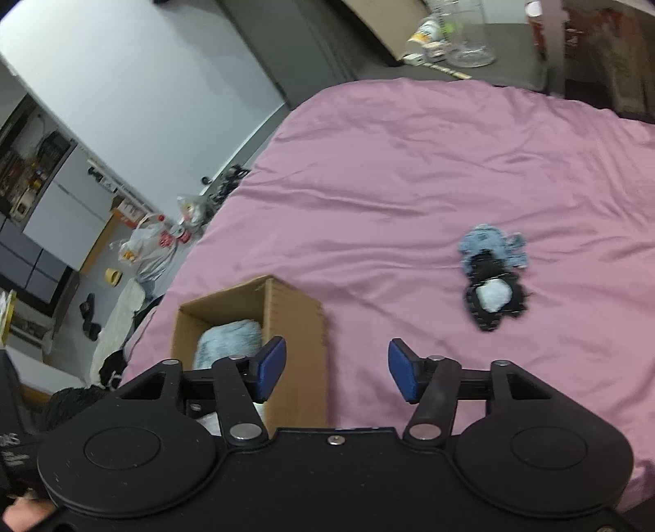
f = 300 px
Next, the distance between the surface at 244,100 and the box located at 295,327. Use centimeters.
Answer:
151.6 centimeters.
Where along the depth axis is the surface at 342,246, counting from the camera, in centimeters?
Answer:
37.0 centimeters.
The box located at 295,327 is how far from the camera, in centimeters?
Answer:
26.5 centimeters.
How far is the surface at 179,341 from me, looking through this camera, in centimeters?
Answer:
31.3 centimeters.
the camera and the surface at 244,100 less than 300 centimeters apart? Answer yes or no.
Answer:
Yes.
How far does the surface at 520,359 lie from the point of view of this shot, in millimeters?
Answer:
223 millimeters.
